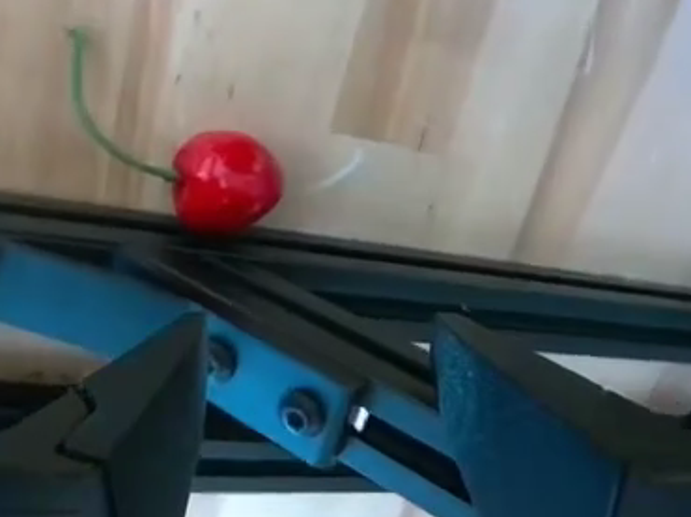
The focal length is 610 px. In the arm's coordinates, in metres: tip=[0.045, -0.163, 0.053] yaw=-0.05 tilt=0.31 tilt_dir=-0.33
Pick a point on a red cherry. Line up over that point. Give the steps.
Red cherry: at (226, 181)
Spot straight below the gripper: (240, 216)
Offset right in the picture ≈ -0.003 m
Offset up in the picture ≈ 0.009 m
Picture right, in the arm's axes = (cos(yaw), sin(yaw)) = (cos(-0.05), sin(-0.05)) = (0.999, -0.050)
Picture up, in the arm's axes = (-sin(yaw), cos(yaw)) = (0.050, 0.999)
Move = offset right * picture right + offset up * picture up = -0.003 * (0.999, -0.050) + 0.009 * (0.050, 0.999) = (-0.003, 0.009) m
Goal = tip + move = (0.045, -0.163) + (-0.003, 0.009) = (0.042, -0.154) m
Length of the move = sqrt((-0.003)^2 + 0.009^2) = 0.009 m
Lined up to begin with (within 0.02 m)? 0.009 < 0.02, so yes
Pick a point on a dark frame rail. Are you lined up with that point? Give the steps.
Dark frame rail: at (38, 273)
Spot straight below the gripper: (240, 216)
Offset right in the picture ≈ -0.053 m
Offset up in the picture ≈ -0.008 m
Picture right, in the arm's axes = (cos(yaw), sin(yaw)) = (cos(-0.05), sin(-0.05)) = (0.999, -0.050)
Picture up, in the arm's axes = (-sin(yaw), cos(yaw)) = (0.050, 0.999)
Move = offset right * picture right + offset up * picture up = -0.053 * (0.999, -0.050) + (-0.008) * (0.050, 0.999) = (-0.053, -0.005) m
Goal = tip + move = (0.045, -0.163) + (-0.053, -0.005) = (-0.008, -0.168) m
Length of the move = sqrt((-0.053)^2 + (-0.005)^2) = 0.053 m
Lined up (within 0.02 m)? 0.053 >= 0.02, so no
